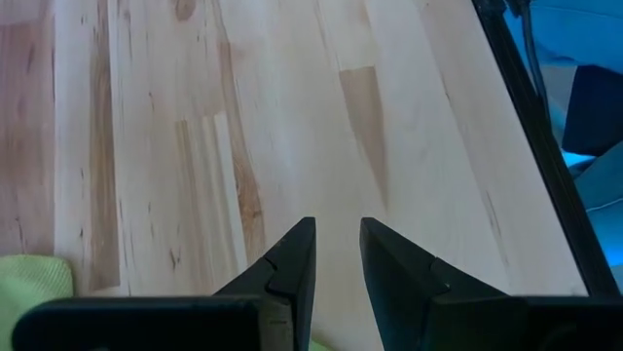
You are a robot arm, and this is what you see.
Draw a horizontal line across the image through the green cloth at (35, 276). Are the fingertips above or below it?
Above
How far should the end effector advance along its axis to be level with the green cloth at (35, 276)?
~67 mm
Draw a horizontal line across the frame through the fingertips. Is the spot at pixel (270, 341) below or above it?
Below
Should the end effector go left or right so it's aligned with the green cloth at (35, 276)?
Left
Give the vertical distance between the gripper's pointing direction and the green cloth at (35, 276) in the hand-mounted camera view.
Down 70 mm
